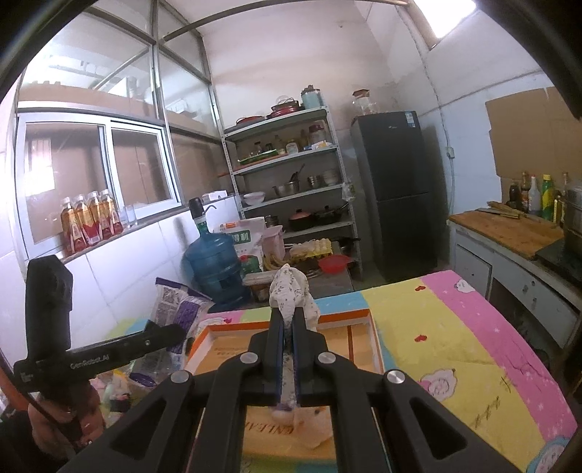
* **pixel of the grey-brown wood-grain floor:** can't see any grey-brown wood-grain floor
* **tray visible:** yes
* **black fridge pixel:** (397, 197)
* **estimated depth of the metal shelf (metres):** 2.0
* **farther from camera (the colourful tablecloth at (455, 346) vs pixel (425, 294)):** pixel (425, 294)
